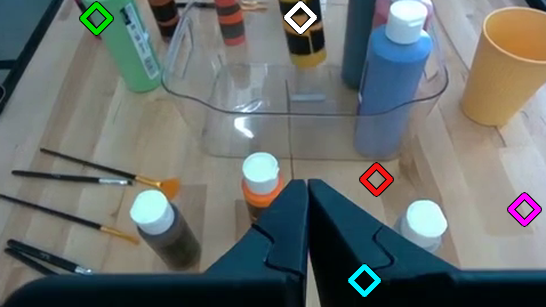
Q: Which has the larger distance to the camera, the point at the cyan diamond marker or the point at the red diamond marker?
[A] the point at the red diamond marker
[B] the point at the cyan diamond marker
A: [A]
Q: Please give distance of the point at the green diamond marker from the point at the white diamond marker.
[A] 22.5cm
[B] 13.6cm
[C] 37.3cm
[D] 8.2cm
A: [A]
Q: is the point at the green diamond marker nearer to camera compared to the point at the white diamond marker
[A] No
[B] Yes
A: [A]
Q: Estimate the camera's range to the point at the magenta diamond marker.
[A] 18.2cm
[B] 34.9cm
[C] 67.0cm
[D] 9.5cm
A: [B]
